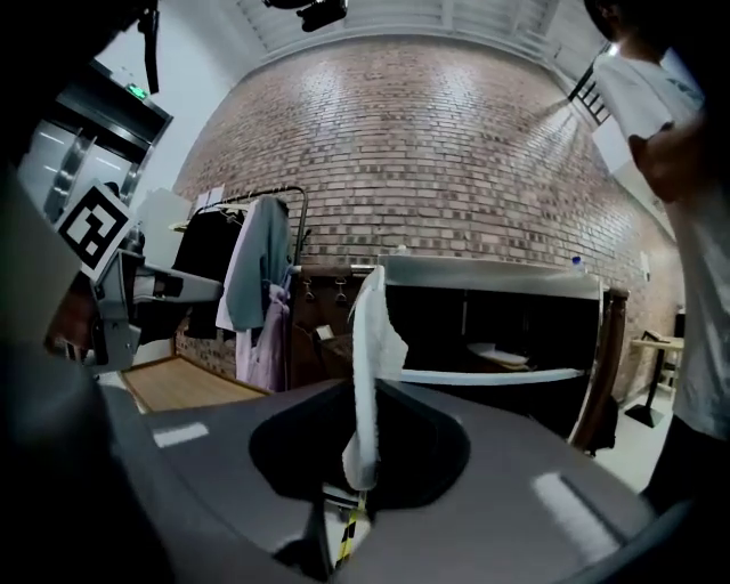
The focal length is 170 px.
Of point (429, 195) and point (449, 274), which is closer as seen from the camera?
point (449, 274)

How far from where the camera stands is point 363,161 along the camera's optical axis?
37.59 inches

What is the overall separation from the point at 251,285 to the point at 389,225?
2.397 feet

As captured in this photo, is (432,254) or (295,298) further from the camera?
(432,254)

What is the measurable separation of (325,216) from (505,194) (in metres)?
1.132

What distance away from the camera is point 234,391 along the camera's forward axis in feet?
1.316

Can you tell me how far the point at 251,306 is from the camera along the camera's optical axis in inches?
19.61

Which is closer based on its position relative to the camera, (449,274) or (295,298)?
(449,274)

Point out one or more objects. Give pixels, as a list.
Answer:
- slipper (365,343)

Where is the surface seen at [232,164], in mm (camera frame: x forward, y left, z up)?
(1155, 1269, 1201)

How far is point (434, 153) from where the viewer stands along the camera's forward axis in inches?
35.17

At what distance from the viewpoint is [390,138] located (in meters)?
0.941

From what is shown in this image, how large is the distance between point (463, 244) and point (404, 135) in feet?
2.855

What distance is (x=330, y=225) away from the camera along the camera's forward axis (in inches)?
37.68

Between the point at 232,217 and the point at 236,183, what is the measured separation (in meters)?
0.830

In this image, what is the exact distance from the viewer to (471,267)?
1.244 ft

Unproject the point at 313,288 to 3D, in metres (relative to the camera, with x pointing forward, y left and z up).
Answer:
(0.490, 0.156, 0.011)

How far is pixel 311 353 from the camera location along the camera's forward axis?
45.2 centimetres
